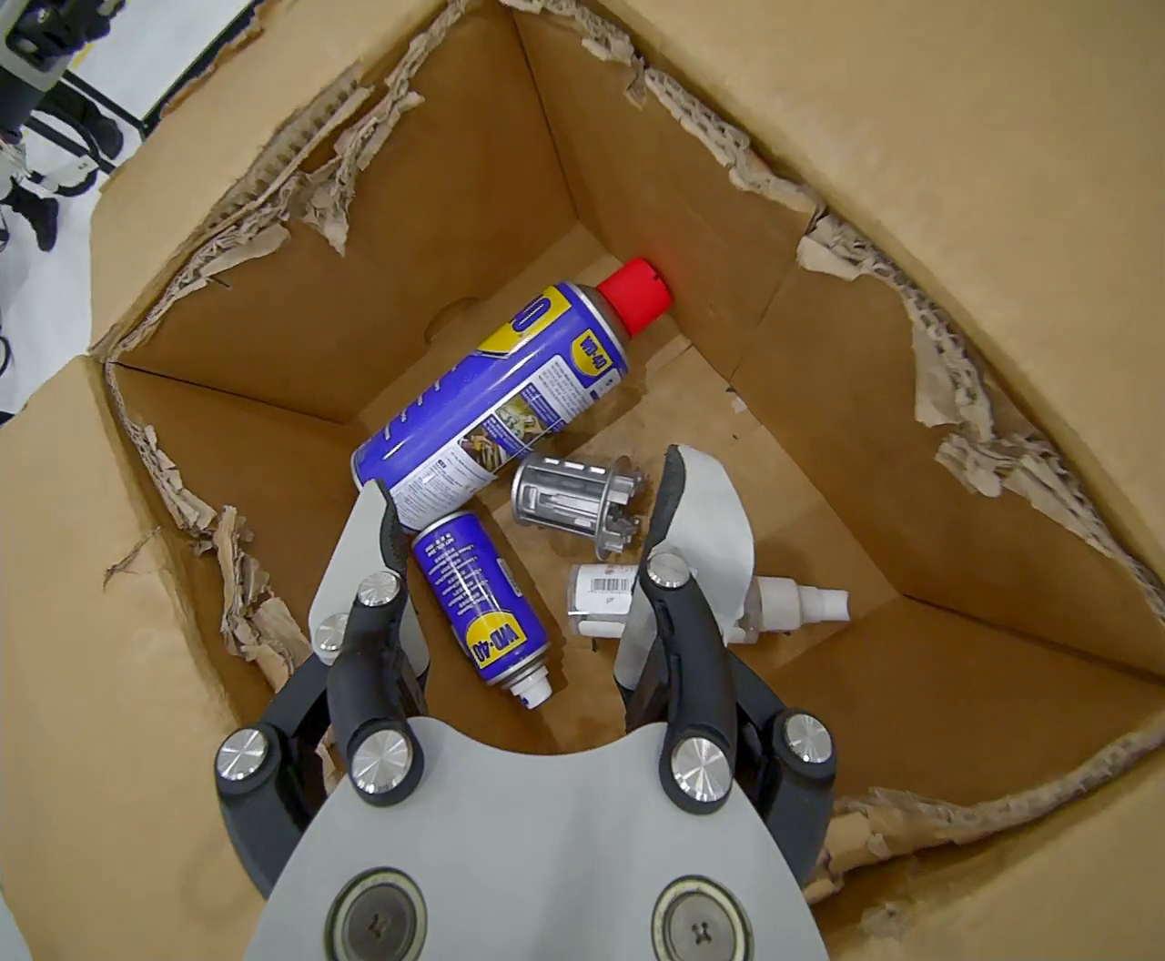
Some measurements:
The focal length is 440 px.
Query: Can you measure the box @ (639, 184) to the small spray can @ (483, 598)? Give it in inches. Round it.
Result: 8
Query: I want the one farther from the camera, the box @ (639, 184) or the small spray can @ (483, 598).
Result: small spray can
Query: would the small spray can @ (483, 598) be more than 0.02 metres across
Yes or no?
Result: yes
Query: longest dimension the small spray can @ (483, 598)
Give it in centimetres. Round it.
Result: 12
